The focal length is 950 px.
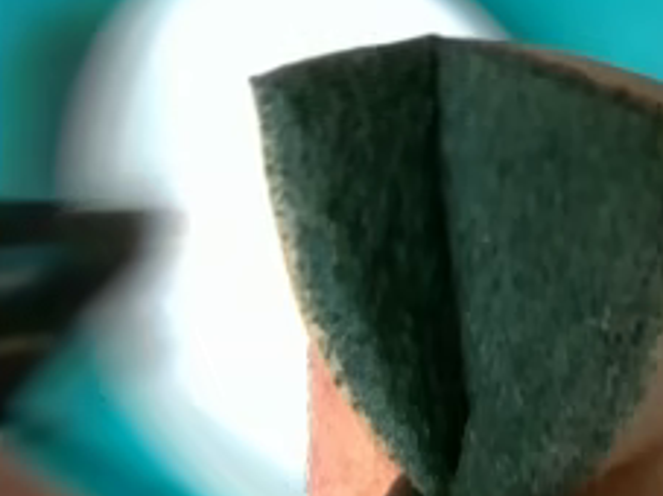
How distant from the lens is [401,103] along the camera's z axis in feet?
0.282

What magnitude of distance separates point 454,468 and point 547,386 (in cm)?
1.1

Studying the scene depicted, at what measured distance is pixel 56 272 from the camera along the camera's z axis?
0.319 m

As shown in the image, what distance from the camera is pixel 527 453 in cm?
8.1

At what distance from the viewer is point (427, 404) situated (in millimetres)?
82

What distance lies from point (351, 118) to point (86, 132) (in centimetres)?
30.1

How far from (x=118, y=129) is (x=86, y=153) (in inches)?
0.86

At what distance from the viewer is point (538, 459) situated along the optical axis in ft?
0.264

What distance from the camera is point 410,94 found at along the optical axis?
0.086 metres

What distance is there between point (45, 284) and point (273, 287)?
2.80 inches

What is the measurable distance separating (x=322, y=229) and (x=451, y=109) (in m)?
0.016

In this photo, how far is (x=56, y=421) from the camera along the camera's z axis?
41.6cm

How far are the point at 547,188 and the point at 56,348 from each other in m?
0.261

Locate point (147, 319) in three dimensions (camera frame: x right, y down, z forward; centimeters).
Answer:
(-6.6, 2.6, 36.6)

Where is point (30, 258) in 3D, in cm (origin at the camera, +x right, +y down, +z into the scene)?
(-9.3, 0.3, 31.3)

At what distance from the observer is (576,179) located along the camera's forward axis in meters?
0.084

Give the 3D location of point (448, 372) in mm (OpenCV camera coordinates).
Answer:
(10, 11, 83)

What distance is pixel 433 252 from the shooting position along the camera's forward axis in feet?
0.274
